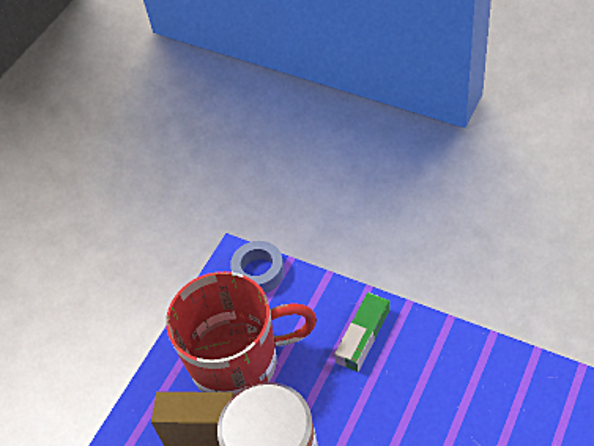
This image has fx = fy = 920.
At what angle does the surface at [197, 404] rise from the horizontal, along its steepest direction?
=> Approximately 0°.
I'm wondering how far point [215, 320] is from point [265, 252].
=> Approximately 9 cm.
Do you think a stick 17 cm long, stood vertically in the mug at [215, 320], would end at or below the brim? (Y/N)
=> N.
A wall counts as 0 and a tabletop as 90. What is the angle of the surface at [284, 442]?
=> Approximately 90°.
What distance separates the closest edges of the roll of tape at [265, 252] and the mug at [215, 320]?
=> Approximately 3 cm.
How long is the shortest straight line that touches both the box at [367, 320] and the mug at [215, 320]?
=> Approximately 3 cm.
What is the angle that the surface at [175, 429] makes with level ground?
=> Approximately 89°.
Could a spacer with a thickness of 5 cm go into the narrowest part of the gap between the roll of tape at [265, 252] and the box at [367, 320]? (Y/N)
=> Y.
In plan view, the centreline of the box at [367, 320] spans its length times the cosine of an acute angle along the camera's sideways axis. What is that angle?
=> Approximately 62°.
